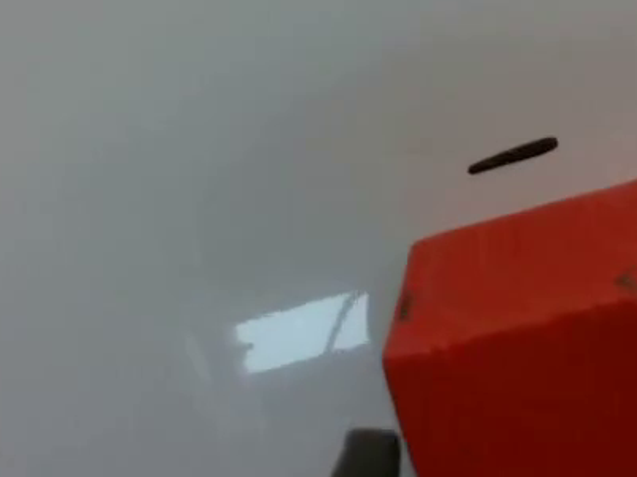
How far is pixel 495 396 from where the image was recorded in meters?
0.099

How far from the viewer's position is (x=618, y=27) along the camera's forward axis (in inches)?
5.39

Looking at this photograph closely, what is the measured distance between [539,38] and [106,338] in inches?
3.26

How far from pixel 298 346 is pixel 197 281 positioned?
0.063ft

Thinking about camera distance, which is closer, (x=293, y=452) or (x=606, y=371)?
(x=606, y=371)

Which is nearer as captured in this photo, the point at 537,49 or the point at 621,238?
the point at 621,238

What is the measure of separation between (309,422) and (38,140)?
62 millimetres

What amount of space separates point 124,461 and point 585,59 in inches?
3.88

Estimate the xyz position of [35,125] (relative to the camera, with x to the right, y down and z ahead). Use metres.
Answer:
(-0.044, -0.017, 0.153)

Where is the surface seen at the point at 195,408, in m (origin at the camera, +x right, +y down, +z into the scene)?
(-0.020, 0.028, 0.160)

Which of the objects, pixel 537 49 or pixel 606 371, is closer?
pixel 606 371

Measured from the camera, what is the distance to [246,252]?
153mm

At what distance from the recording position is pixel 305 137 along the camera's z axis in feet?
0.483

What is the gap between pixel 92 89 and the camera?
151 mm

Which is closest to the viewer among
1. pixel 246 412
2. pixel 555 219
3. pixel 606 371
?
pixel 606 371

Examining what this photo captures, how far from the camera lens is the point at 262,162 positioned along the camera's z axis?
149mm

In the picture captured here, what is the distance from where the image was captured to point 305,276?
0.152m

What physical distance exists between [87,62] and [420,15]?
0.051 m

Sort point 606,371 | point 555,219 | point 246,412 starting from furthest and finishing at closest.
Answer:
point 246,412 → point 555,219 → point 606,371

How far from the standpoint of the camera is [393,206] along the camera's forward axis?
0.147 meters

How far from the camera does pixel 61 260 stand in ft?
0.518

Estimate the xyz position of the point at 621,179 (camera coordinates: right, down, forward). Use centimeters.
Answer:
(4.5, -0.9, 14.1)
